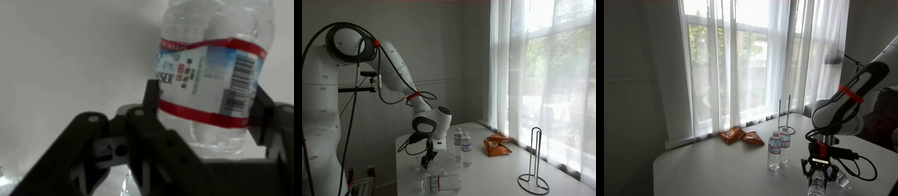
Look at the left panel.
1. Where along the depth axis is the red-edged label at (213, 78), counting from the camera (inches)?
Close to 5.5 in.
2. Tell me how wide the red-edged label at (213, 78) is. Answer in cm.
About 5.1 cm, judging by the image.
